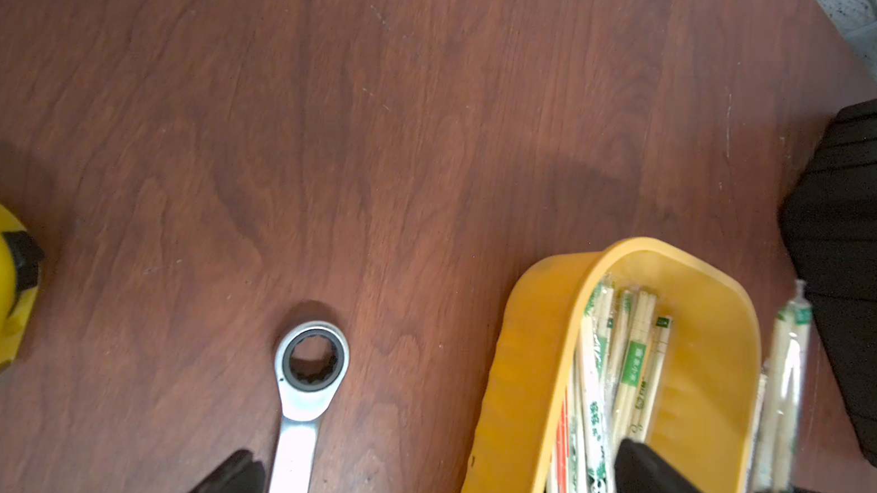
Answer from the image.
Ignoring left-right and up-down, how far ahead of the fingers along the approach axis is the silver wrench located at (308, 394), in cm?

About 5.4 centimeters

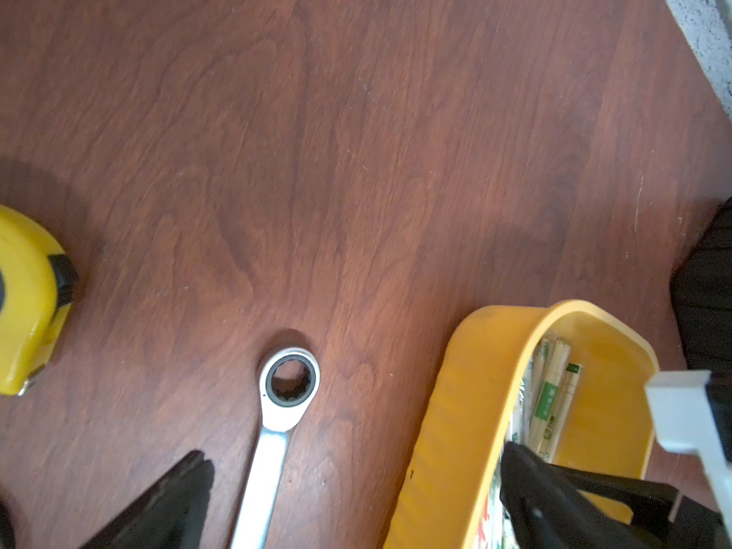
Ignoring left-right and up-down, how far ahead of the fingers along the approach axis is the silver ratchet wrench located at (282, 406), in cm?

About 4.8 centimeters

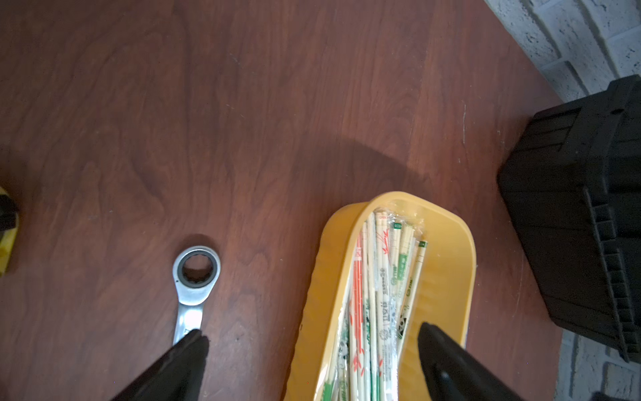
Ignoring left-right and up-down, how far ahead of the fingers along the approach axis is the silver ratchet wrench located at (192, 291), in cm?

About 5.4 centimeters

